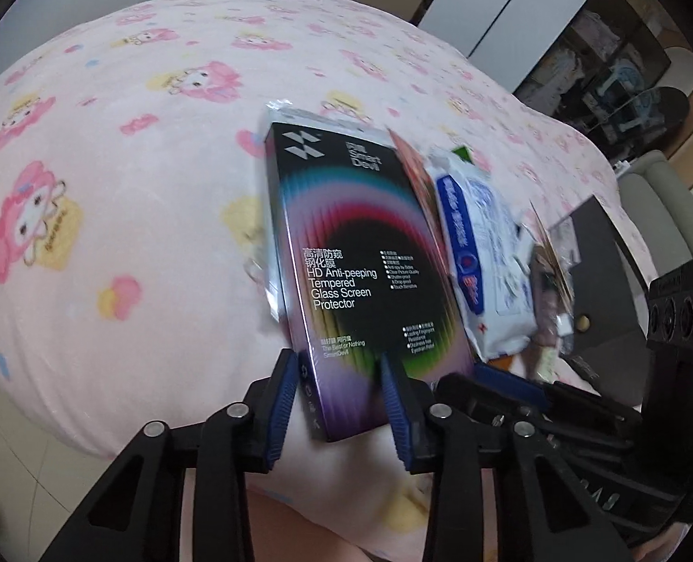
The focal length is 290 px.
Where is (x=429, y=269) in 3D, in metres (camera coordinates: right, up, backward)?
(0.050, 0.007, -0.165)

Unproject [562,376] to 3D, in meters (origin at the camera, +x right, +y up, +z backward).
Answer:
(0.238, -0.104, -0.232)

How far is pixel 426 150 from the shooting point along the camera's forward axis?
0.285 meters

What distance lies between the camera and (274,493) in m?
0.101

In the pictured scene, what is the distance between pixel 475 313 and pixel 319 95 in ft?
0.829

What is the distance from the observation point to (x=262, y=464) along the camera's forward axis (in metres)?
0.063

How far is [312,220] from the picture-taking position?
0.140 meters

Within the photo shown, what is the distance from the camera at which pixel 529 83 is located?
1.299 m

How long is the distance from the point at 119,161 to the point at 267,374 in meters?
0.164

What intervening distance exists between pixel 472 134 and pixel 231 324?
46.8 centimetres

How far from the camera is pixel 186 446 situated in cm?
6.0

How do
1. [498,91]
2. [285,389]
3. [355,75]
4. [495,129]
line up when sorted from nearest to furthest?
[285,389] < [355,75] < [495,129] < [498,91]

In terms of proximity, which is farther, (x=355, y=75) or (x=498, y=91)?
(x=498, y=91)

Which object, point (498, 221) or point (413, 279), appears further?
point (498, 221)

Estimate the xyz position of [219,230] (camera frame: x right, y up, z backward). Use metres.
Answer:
(-0.069, 0.028, -0.143)

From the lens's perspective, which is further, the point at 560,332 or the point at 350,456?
the point at 560,332

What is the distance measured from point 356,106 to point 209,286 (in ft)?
0.818

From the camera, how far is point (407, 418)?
0.249ft

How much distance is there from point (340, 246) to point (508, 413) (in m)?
0.111

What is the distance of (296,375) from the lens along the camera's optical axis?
0.375 ft

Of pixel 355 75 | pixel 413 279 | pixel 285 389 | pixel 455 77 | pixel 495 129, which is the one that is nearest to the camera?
pixel 285 389

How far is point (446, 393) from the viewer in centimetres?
12.6

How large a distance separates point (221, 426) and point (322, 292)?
0.243 ft
